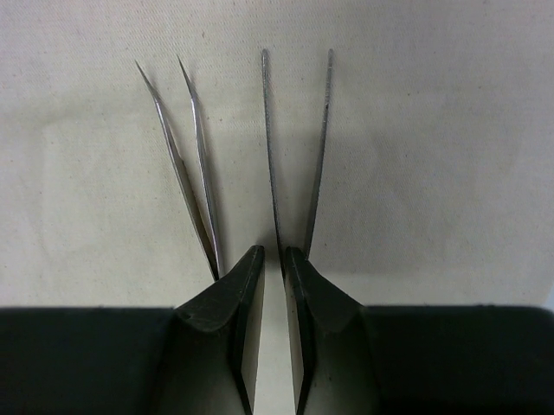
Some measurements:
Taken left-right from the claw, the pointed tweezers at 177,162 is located 35 millimeters left.
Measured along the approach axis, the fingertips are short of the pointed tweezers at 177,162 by 16 millimeters.
